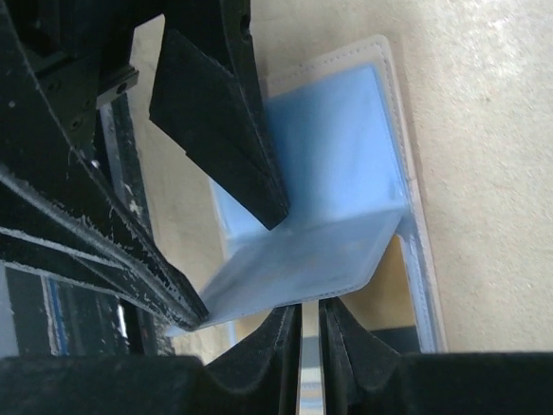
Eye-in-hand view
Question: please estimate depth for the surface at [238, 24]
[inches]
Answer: 5.6 in

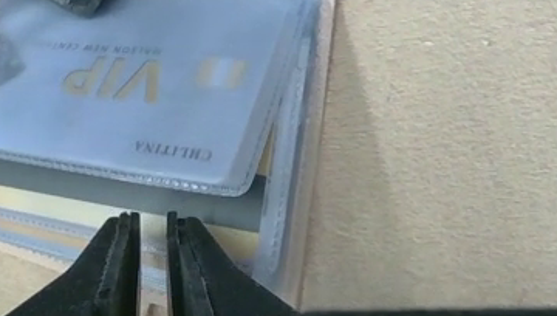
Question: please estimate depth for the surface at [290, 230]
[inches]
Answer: 6.4 in

